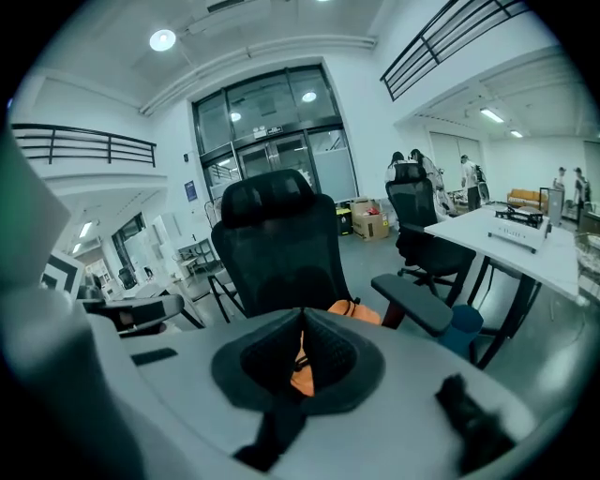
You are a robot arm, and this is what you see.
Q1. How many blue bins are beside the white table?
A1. There is one blue bin.

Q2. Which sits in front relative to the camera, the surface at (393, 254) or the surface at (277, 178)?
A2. The surface at (277, 178)

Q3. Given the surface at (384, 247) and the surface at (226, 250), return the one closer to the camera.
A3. The surface at (226, 250)

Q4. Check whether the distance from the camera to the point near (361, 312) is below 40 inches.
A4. Yes

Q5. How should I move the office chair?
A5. Push its backrest gently, rolling it slowly.

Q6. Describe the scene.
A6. This is a bright, high-ceilinged indoor workspace with white walls, railed upper levels and a tall dark-framed window with doors. Black mesh office chairs stand near white-topped tables, with cardboard boxes by the wall. Several people are standing in the background on the right.

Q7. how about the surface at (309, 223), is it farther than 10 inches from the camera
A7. Yes

